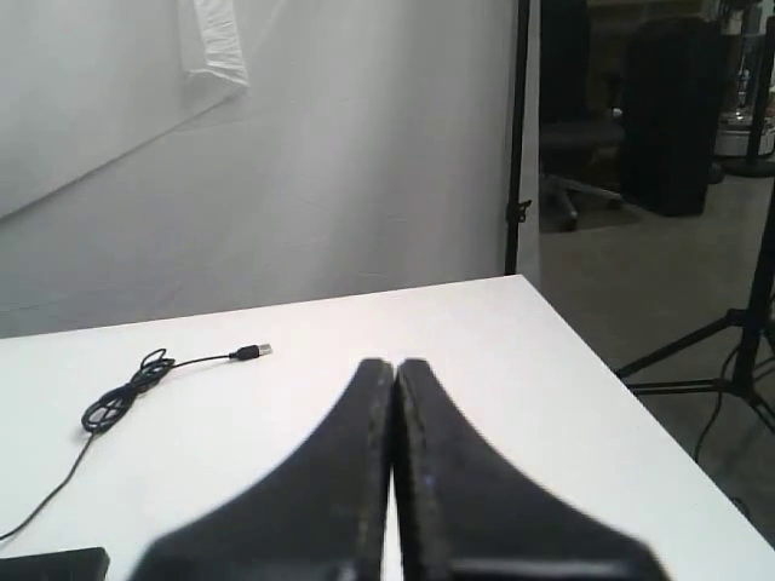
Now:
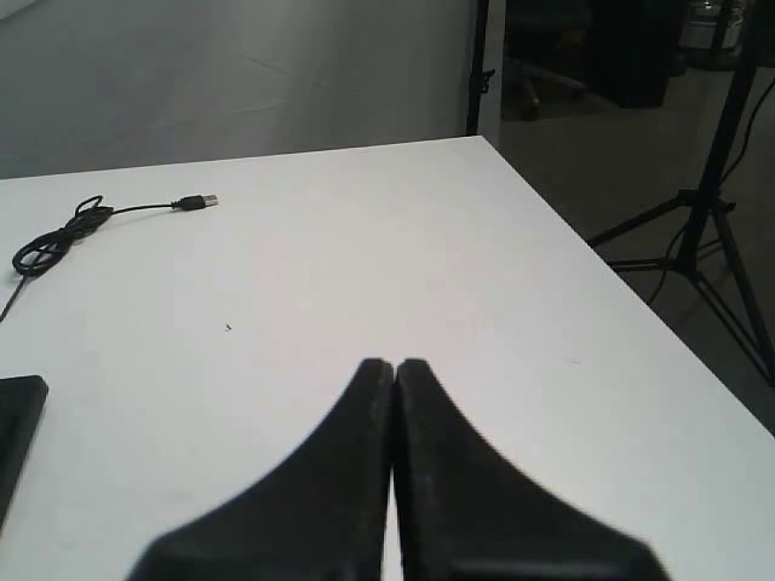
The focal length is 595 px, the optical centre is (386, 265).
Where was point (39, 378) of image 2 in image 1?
[102, 550]
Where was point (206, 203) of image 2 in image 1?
[260, 353]
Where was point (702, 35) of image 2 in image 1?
[737, 144]
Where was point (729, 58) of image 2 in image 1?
[767, 164]
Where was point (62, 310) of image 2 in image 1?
[125, 472]
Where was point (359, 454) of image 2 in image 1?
on the gripper
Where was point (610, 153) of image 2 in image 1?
[653, 263]
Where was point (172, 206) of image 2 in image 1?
[229, 357]
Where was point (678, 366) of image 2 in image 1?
[735, 543]
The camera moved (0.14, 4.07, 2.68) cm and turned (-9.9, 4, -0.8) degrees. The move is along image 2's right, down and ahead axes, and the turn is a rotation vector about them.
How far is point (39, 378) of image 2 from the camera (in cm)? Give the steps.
In image 1: (102, 550)
Lens distortion: small
Corrected for the turn = (102, 550) rotated by (9.9, -4, 0.8) degrees = (66, 436)
Parallax in y = 436 - 378 = 58 px
Pixels from centre = 436 - 265 = 171 px
Depth = (focal length * move down - pixels from centre * move ahead) / parallax = (595 * 4.07 - 171 * 2.68) / 58 = (2421.65 - 458.28) / 58 = 1963.37 / 58 = 33.9 cm
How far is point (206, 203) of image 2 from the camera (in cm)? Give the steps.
In image 1: (260, 353)
Lens distortion: small
Corrected for the turn = (260, 353) rotated by (9.9, -4, 0.8) degrees = (217, 248)
Parallax in y = 248 - 203 = 45 px
Pixels from centre = 248 - 265 = -17 px
Depth = (focal length * move down - pixels from centre * move ahead) / parallax = (595 * 4.07 - (-17) * 2.68) / 45 = (2421.65 - (-45.56)) / 45 = 2467.21 / 45 = 54.8 cm
